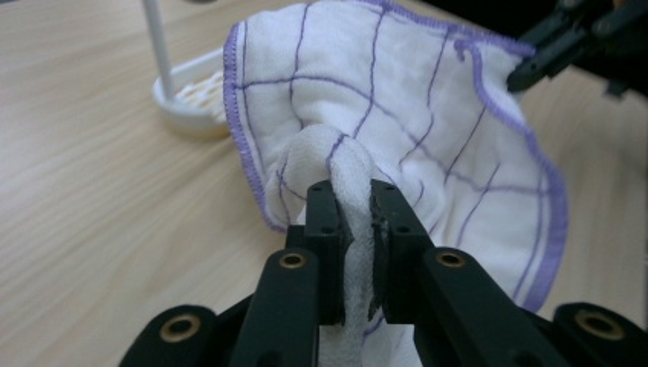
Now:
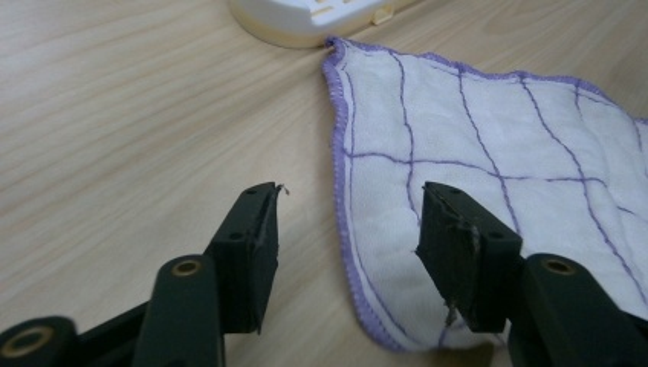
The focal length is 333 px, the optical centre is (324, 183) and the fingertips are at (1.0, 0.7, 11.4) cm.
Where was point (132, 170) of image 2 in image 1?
[88, 245]
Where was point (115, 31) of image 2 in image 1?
[79, 151]
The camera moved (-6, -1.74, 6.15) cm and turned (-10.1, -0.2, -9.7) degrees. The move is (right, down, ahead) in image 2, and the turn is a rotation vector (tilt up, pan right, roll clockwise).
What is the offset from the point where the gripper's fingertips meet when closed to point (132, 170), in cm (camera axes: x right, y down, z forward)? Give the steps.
Same point in image 1: (88, 245)
Lens distortion: small
Corrected for the turn = (88, 245) rotated by (10.1, 0.2, 9.7) degrees = (89, 146)
Parallax in x = 89 - 132 = -43 px
Pixels from centre = 89 - 324 = -235 px
Depth = (focal length · move right - pixels from centre · move ahead) / parallax = (333 · (-6) - (-235) · 6.15) / (-43) = (-1998 - (-1445.25)) / (-43) = -552.75 / (-43) = 12.9 cm
Right of the camera = (x - centre x) · depth / focal length = (132 - 324) · 12.9 / 333 = -7.4 cm
Down from the camera = (y - centre y) · depth / focal length = (170 - 183) · 12.9 / 333 = -0.5 cm
From the fingertips = (right, down, depth) - fingertips = (-7.4, -0.5, 12.9) - (1.0, 0.7, 11.4) = (-8.4, -1.2, 1.5) cm
Between the fingers? no
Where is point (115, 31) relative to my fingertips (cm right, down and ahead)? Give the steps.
Same point in image 1: (79, 151)
Lens distortion: small
Corrected for the turn = (79, 151) rotated by (10.1, 0.2, 9.7) degrees = (84, 47)
Parallax in x = 84 - 115 = -31 px
Pixels from centre = 84 - 324 = -240 px
Depth = (focal length · move right - pixels from centre · move ahead) / parallax = (333 · (-6) - (-240) · 6.15) / (-31) = (-1998 - (-1476)) / (-31) = -522 / (-31) = 16.8 cm
Right of the camera ≈ -10.7 cm
Down from the camera ≈ -7.8 cm
From the fingertips = (right, down, depth) - fingertips = (-10.7, -7.8, 16.8) - (1.0, 0.7, 11.4) = (-11.7, -8.5, 5.4) cm
Between the fingers? no
